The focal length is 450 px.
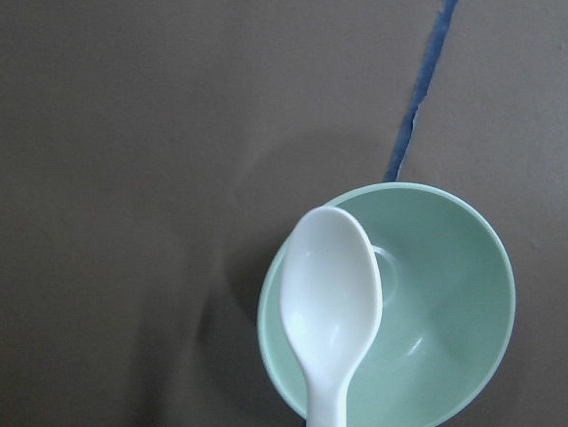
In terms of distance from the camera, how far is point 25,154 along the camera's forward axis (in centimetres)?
25.4

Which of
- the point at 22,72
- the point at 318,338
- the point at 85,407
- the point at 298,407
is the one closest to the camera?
the point at 318,338

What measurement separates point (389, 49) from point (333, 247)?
162mm

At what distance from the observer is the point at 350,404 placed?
25.4cm

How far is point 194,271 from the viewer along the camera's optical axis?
0.888ft

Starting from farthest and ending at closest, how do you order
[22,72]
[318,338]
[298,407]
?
1. [22,72]
2. [298,407]
3. [318,338]

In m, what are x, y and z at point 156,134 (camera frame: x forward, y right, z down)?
(0.260, -0.073, -0.045)

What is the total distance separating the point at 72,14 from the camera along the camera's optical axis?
24.9cm

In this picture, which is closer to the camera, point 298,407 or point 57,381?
point 298,407

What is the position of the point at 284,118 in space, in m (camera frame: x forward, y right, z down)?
(0.267, 0.000, -0.056)

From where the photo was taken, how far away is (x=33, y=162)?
25.5 cm

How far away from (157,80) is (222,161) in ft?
0.19

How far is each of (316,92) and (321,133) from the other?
2.4 centimetres

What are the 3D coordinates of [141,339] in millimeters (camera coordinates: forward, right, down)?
(271, -85, 75)

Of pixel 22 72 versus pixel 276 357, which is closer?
pixel 276 357

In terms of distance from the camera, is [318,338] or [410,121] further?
[410,121]

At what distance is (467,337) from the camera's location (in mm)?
254

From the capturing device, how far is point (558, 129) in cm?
28.7

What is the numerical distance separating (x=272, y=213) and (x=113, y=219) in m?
0.09

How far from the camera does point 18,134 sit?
0.25 metres

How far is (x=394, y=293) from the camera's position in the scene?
0.28m

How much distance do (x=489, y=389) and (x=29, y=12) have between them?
36.1 centimetres

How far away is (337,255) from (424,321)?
0.481ft
